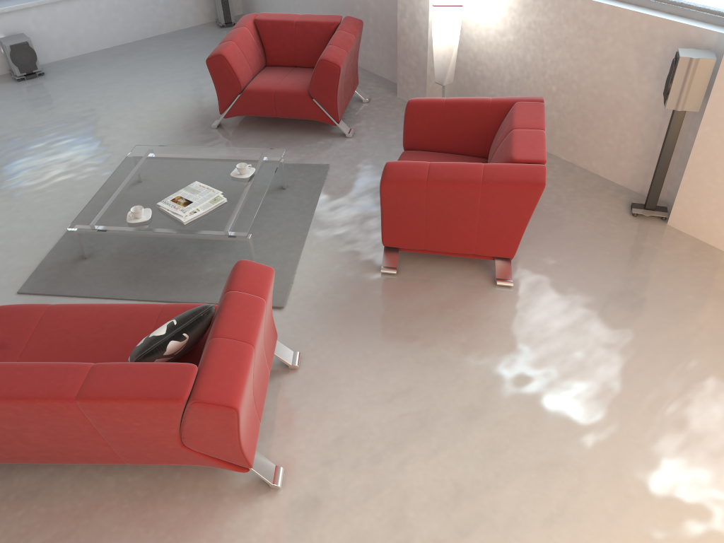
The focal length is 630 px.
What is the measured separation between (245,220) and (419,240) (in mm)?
1094

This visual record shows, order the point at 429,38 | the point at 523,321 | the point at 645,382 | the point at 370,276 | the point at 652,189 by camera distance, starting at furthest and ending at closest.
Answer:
the point at 429,38 → the point at 652,189 → the point at 370,276 → the point at 523,321 → the point at 645,382

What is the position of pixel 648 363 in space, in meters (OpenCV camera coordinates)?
(1.51, 0.48, 3.29)

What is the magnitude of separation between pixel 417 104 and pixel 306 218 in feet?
3.59

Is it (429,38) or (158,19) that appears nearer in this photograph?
(429,38)

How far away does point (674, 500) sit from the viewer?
269cm

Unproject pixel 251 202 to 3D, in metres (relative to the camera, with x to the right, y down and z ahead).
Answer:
(-0.72, -0.45, 4.09)

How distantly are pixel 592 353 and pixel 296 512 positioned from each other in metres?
1.76

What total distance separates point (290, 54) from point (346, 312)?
299 centimetres

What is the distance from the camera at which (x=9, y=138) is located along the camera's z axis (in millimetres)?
5575

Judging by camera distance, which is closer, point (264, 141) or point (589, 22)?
point (589, 22)

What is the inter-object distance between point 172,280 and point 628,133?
10.7 ft

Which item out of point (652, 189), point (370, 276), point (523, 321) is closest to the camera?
point (523, 321)

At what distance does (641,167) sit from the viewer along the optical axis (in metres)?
4.45

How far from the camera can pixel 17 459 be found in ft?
8.90

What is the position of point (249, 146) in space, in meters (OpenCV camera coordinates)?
(-0.95, -1.06, 5.31)

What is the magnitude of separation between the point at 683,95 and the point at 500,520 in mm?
2725

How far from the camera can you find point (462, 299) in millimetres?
3728

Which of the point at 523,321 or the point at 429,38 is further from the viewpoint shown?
the point at 429,38

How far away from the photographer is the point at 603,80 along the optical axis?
4.40 m

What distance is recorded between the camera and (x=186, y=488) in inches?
111

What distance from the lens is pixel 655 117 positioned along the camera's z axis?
4.21 m

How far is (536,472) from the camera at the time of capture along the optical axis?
282 cm
